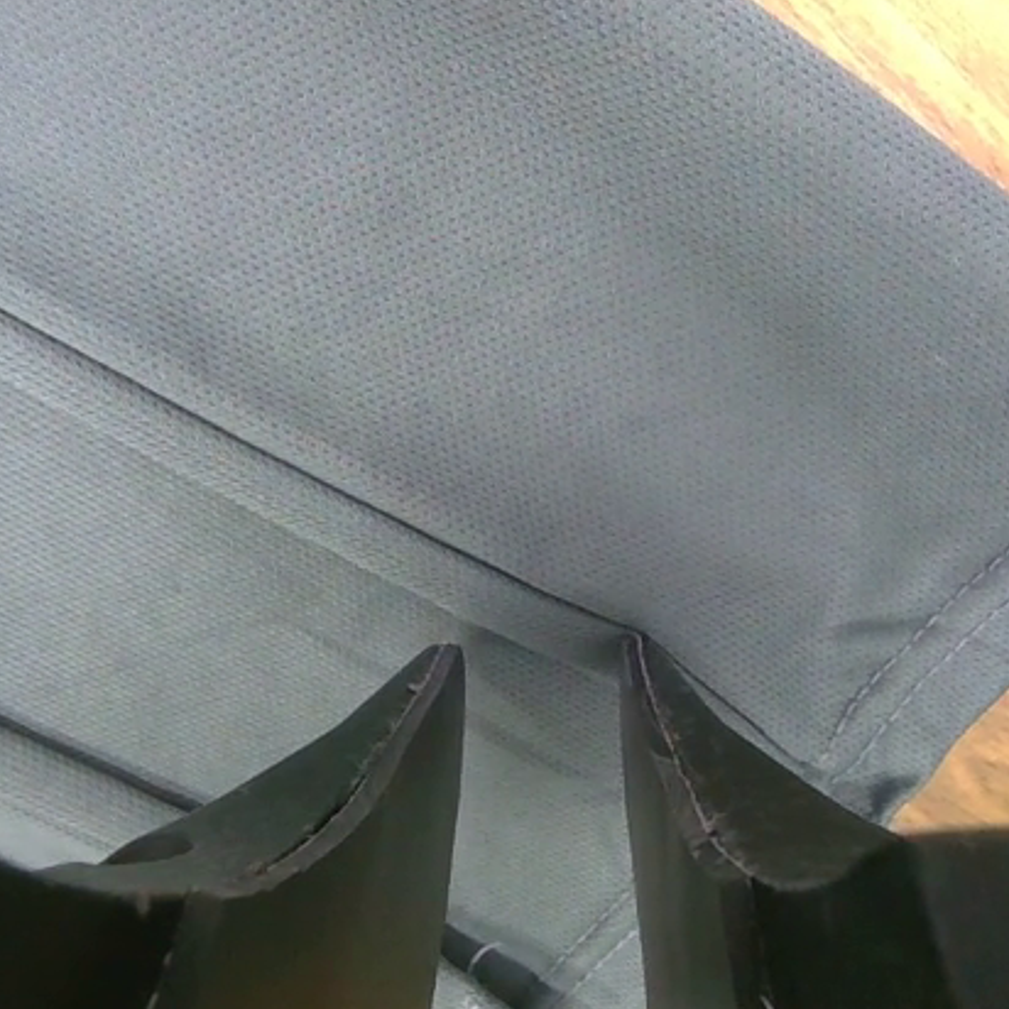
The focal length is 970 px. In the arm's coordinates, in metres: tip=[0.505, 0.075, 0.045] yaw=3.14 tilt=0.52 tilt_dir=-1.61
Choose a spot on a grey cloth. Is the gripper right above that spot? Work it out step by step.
Grey cloth: at (282, 319)
Where the gripper would land: (540, 629)
Gap right in the picture ~ -0.035 m
Gap up in the picture ~ 0.052 m
Picture right, in the arm's axes = (cos(yaw), sin(yaw)) = (cos(3.14), sin(3.14)) = (-1.000, 0.002)
Picture up, in the arm's axes = (-sin(yaw), cos(yaw)) = (-0.002, -1.000)
Move = gap right * picture right + gap up * picture up = -0.035 * (-1.000, 0.002) + 0.052 * (-0.002, -1.000) = (0.035, -0.052) m
Target = tip + move = (0.505, 0.075) + (0.035, -0.052) = (0.540, 0.023) m
Length of the move = sqrt(0.035**2 + (-0.052)**2) = 0.063 m
Lined up (within 0.02 m)? 0.063 >= 0.02, so no
